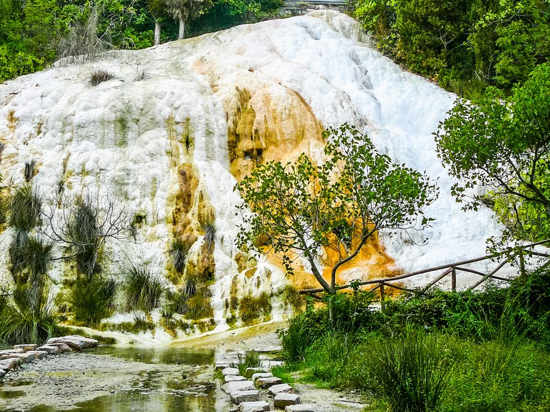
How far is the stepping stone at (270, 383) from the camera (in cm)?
546.5
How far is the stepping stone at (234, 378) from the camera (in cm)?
569.1
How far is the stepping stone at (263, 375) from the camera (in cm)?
583.2
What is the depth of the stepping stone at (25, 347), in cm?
803.9
